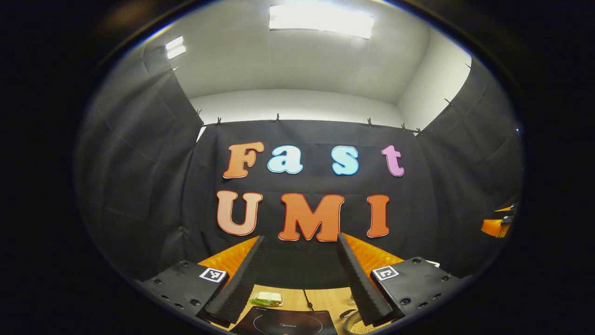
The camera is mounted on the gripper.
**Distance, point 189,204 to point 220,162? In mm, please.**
Roughly 415 millimetres.

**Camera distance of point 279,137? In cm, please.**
Roughly 105.5 centimetres.

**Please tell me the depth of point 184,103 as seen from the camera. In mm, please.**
It's roughly 907 millimetres from the lens.

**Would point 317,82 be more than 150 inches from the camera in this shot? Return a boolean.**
false

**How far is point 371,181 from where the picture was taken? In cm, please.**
Approximately 81.4 centimetres.

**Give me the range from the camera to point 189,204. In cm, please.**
76.4 centimetres.

